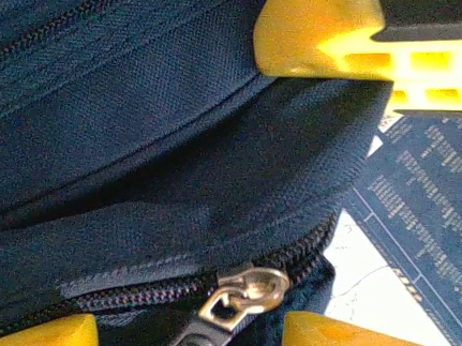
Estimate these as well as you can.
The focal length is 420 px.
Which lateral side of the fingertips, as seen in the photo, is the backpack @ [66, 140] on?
Left
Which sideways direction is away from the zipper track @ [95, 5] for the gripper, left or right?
Right
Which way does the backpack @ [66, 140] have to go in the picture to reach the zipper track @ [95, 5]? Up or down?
Up
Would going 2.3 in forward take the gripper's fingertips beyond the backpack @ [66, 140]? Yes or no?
Yes
